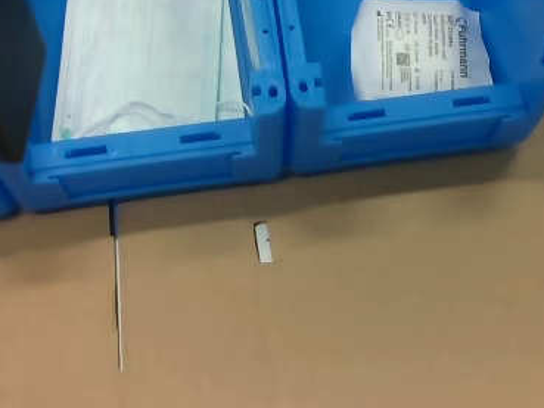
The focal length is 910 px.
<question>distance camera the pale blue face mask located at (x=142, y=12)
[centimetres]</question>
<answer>56.5</answer>
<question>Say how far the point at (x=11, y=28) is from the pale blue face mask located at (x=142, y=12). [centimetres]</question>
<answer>46.4</answer>
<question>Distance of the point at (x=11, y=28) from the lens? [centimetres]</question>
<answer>11.4</answer>
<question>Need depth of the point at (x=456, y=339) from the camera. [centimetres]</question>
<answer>48.9</answer>
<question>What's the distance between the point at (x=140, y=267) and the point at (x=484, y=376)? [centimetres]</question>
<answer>19.5</answer>
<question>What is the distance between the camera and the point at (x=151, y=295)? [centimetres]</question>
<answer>50.4</answer>
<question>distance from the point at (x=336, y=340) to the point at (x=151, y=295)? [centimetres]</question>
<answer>10.4</answer>
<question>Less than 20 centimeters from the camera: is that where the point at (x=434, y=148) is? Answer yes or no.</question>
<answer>no</answer>
